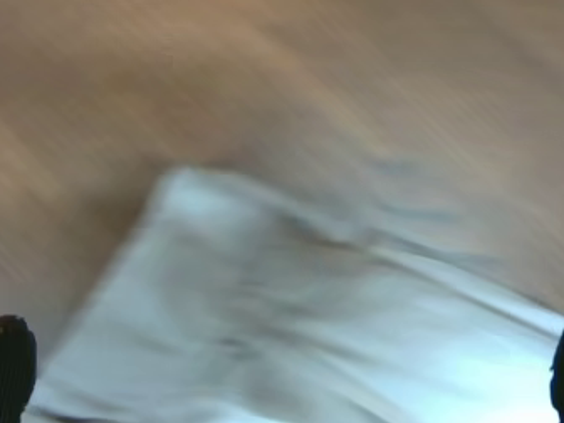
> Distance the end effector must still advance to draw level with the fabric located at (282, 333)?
4.5 inches from the fingertips.
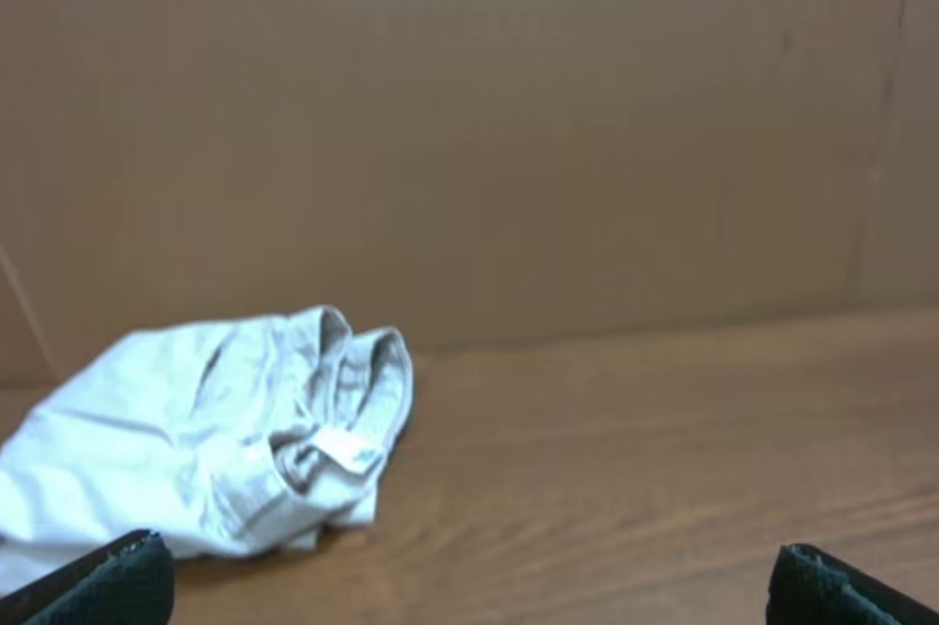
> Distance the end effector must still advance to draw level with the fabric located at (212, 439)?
11.6 inches from the fingertips.
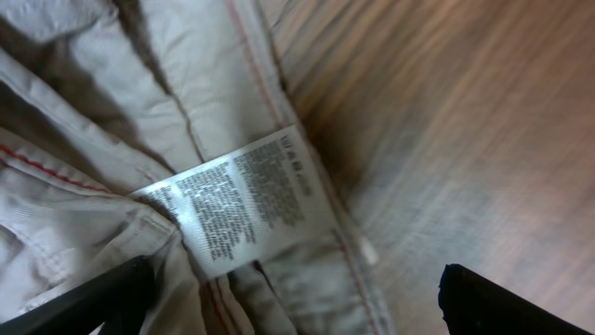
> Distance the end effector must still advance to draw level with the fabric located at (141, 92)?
1.5 inches from the fingertips.
